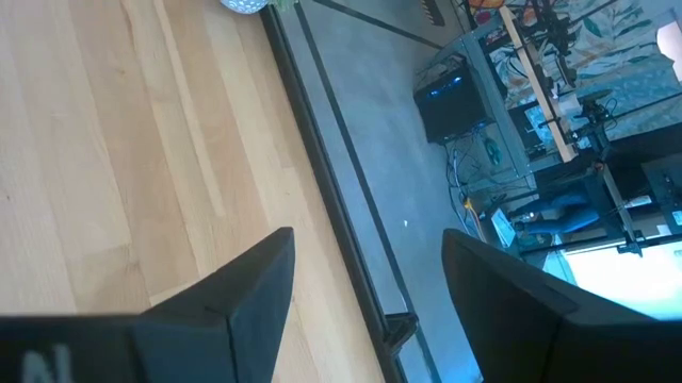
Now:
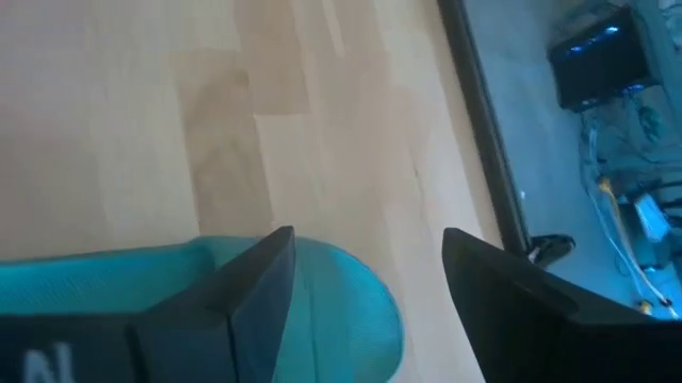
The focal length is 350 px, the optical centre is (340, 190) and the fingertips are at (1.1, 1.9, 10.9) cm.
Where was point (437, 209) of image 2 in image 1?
[314, 319]
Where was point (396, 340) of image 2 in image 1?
out of view
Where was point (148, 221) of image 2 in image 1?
out of view
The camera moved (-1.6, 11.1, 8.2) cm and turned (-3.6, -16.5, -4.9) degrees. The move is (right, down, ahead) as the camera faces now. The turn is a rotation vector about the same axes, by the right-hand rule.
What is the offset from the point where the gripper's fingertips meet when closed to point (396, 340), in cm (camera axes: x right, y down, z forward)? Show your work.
Same point in image 1: out of view, so can't triangulate
Depth ~ 23.1 cm
Right of the camera = (x - centre x) * depth / focal length = (396 - 340) * 23.1 / 350 = 3.7 cm
Down from the camera = (y - centre y) * depth / focal length = (340 - 190) * 23.1 / 350 = 9.9 cm
From the fingertips = (right, down, depth) - fingertips = (3.7, 9.9, 23.1) - (1.1, 1.9, 10.9) = (2.6, 8.0, 12.2) cm
Between the fingers? no
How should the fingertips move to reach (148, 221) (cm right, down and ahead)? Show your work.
Same point in image 1: out of view, so can't triangulate
Depth ~ 19.4 cm
Right of the camera ~ -10.8 cm
Down from the camera ~ 1.8 cm
From the fingertips = (right, down, depth) - fingertips = (-10.8, 1.8, 19.4) - (1.1, 1.9, 10.9) = (-11.9, -0.1, 8.5) cm
Between the fingers? no
